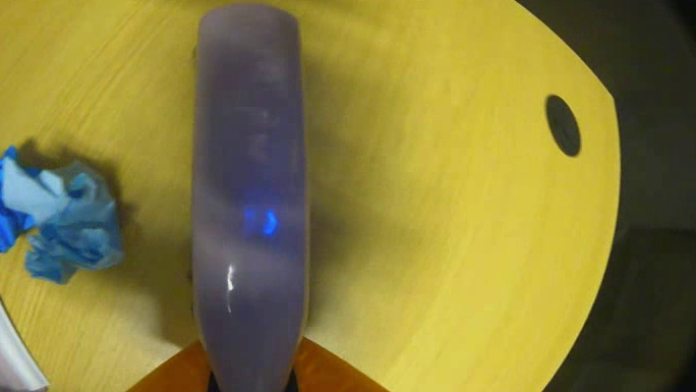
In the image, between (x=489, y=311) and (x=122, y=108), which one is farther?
(x=489, y=311)

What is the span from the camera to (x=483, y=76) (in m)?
0.174

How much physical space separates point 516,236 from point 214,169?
0.172m

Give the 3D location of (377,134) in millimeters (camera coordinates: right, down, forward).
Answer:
(14, -31, 146)

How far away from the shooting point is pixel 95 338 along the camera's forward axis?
0.100 m

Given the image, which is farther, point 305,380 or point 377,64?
point 377,64

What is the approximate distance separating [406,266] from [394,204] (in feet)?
0.109

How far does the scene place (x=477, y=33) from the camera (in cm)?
17.9

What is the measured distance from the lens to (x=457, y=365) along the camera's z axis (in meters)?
0.164

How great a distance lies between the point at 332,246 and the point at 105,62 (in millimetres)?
139

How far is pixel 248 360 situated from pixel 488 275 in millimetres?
139

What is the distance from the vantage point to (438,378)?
160 millimetres

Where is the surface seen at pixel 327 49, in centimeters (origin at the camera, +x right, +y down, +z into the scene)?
(-0.5, -7.8, 14.0)

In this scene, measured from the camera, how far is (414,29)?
0.159 meters

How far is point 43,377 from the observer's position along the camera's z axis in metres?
0.086

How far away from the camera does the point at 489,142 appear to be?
17.1 cm

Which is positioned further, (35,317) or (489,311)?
(489,311)

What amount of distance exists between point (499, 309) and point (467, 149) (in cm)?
10.6

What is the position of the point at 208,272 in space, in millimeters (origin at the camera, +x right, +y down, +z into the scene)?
(-40, 26, 86)

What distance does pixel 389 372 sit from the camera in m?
0.148

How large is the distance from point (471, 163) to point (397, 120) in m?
0.049
